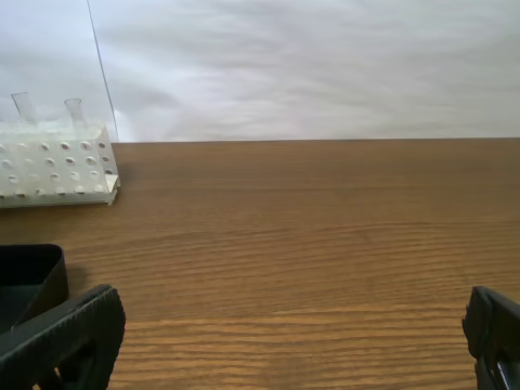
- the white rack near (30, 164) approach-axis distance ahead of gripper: 26.9 centimetres
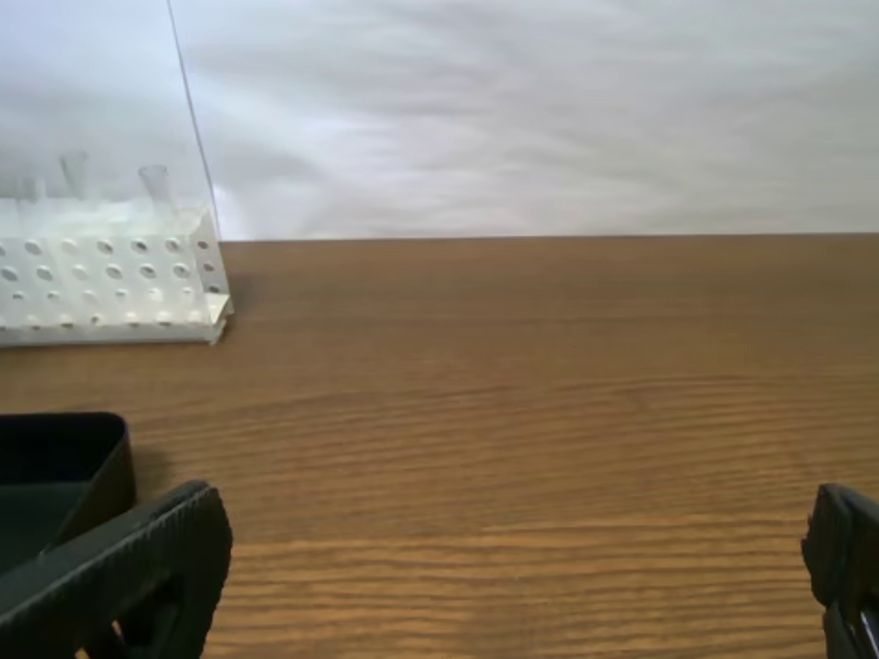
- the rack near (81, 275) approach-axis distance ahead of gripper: 27.0 centimetres
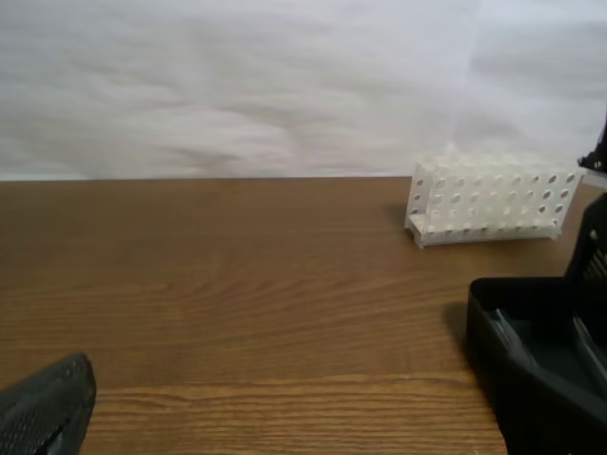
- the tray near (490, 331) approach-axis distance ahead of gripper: 16.9 centimetres
